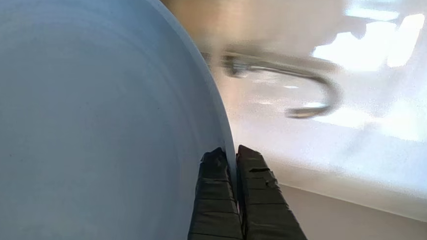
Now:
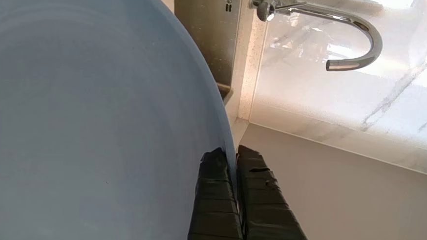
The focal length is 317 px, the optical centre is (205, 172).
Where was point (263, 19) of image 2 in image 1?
[234, 76]
